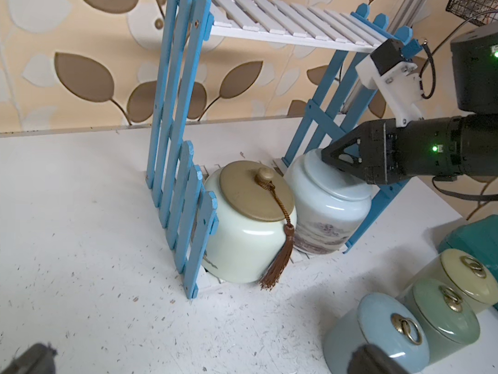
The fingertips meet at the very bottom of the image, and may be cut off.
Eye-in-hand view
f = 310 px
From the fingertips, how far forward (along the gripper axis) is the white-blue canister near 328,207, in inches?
11.1 in
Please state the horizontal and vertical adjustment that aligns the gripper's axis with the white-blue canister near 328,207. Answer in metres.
right: 0.159 m, down: 0.116 m
